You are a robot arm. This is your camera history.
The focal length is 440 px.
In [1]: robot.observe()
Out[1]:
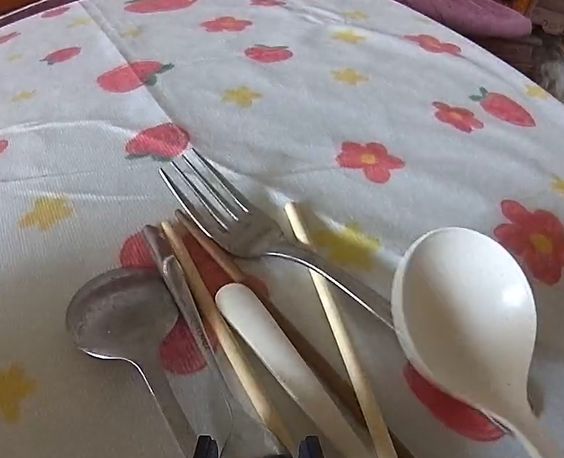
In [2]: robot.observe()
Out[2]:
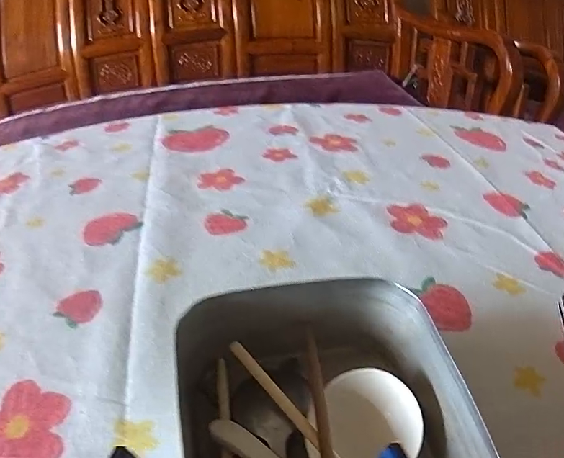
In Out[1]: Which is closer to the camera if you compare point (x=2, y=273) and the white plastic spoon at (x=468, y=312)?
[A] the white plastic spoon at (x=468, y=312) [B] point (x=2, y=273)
[A] the white plastic spoon at (x=468, y=312)
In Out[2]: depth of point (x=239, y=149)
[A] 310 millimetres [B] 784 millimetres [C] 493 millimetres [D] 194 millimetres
[C] 493 millimetres
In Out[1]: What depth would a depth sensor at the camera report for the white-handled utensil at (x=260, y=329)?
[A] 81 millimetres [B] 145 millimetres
[B] 145 millimetres
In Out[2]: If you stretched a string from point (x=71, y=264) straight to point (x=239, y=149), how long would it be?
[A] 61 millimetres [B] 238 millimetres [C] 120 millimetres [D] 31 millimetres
[B] 238 millimetres
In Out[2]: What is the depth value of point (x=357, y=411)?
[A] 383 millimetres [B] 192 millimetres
[B] 192 millimetres
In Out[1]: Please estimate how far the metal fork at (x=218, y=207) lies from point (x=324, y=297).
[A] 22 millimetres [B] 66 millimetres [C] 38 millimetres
[B] 66 millimetres
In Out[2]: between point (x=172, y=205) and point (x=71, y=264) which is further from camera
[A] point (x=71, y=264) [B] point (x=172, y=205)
[B] point (x=172, y=205)
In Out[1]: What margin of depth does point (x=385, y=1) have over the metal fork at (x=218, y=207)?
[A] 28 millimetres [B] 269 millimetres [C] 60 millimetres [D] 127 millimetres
[B] 269 millimetres
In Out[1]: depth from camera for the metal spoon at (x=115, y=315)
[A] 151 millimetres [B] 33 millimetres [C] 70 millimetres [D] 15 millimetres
[A] 151 millimetres
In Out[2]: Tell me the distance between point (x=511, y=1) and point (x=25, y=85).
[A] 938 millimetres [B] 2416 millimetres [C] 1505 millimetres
[C] 1505 millimetres
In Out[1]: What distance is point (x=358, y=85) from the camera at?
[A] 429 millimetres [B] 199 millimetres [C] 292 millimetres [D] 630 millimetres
[C] 292 millimetres
